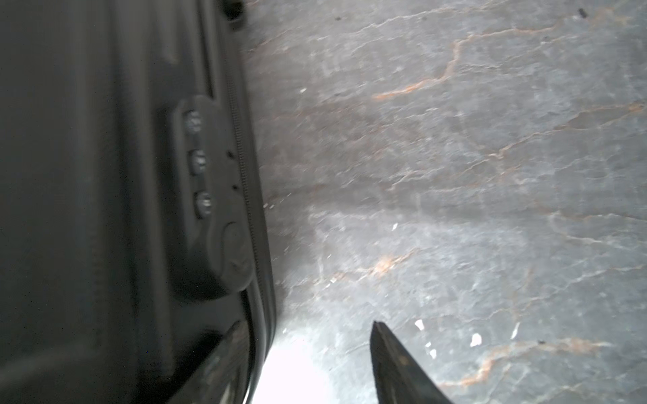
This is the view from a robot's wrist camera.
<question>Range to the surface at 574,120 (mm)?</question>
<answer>Estimated at 217 mm.</answer>
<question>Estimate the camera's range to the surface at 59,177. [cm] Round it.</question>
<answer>Looks like 7 cm.</answer>
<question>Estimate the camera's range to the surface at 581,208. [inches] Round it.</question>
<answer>It's roughly 8 in from the lens.</answer>
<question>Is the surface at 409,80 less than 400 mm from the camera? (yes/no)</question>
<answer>Yes.</answer>
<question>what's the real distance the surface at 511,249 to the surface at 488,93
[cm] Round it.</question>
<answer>Roughly 15 cm in a straight line.</answer>
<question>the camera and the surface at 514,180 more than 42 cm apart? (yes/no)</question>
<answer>No.</answer>
